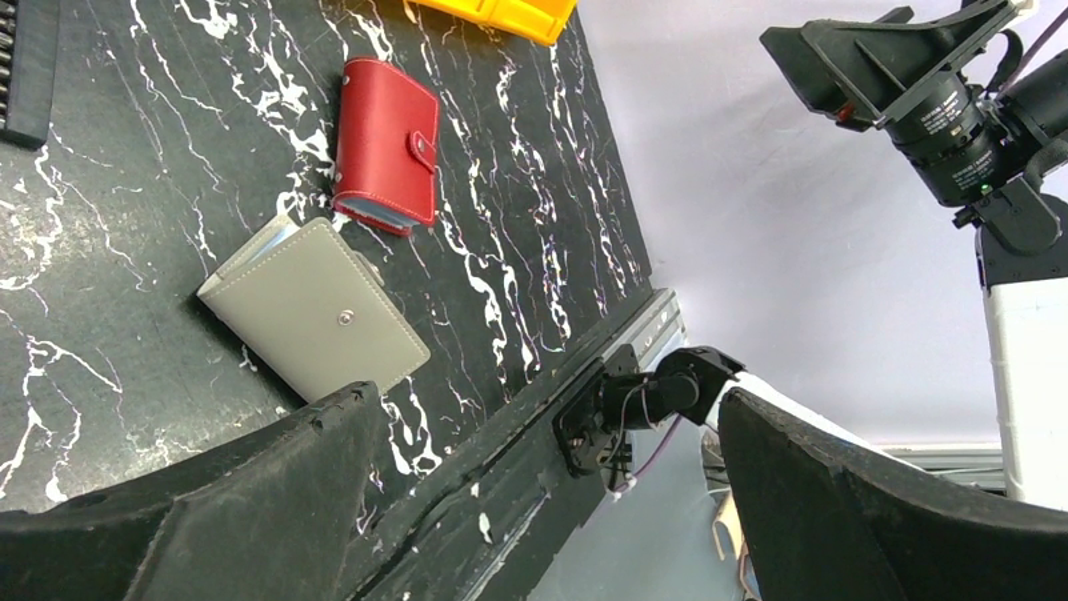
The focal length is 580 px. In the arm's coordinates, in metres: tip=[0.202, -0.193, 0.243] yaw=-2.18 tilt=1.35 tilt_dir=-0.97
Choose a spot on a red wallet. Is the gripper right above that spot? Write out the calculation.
Red wallet: at (390, 109)
Where the gripper would land: (133, 435)
Offset right in the image ~ 0.100 m
Offset up in the image ~ 0.225 m
Image right, in the arm's axes = (cos(yaw), sin(yaw)) = (cos(-2.18), sin(-2.18)) = (-0.572, -0.820)
Image up, in the arm's axes = (-sin(yaw), cos(yaw)) = (0.820, -0.572)
Move = offset right * image right + offset up * image up = 0.100 * (-0.572, -0.820) + 0.225 * (0.820, -0.572) = (0.127, -0.211) m
Goal = tip + move = (0.202, -0.193) + (0.127, -0.211) = (0.329, -0.404) m
Distance to move = sqrt(0.127**2 + (-0.211)**2) = 0.246 m
Lined up (within 0.02 m)? 0.246 >= 0.02, so no
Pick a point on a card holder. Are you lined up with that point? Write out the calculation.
Card holder: at (296, 296)
Where the gripper would land: (133, 435)
Offset right in the image ~ 0.047 m
Offset up in the image ~ 0.074 m
Image right, in the arm's axes = (cos(yaw), sin(yaw)) = (cos(-2.18), sin(-2.18)) = (-0.572, -0.820)
Image up, in the arm's axes = (-sin(yaw), cos(yaw)) = (0.820, -0.572)
Move = offset right * image right + offset up * image up = 0.047 * (-0.572, -0.820) + 0.074 * (0.820, -0.572) = (0.034, -0.081) m
Goal = tip + move = (0.202, -0.193) + (0.034, -0.081) = (0.236, -0.274) m
Distance to move = sqrt(0.034**2 + (-0.081)**2) = 0.088 m
Lined up (within 0.02 m)? 0.088 >= 0.02, so no
